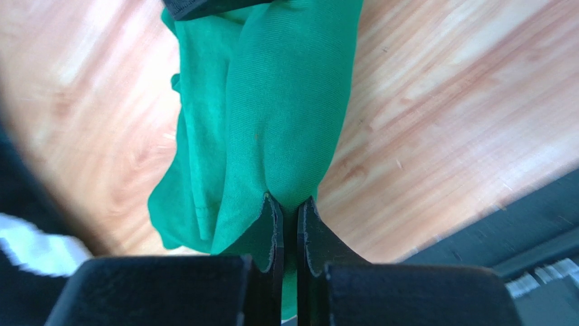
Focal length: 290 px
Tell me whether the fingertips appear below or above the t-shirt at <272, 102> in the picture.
below

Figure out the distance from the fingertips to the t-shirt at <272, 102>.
2.1 inches

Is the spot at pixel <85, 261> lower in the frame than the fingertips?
yes

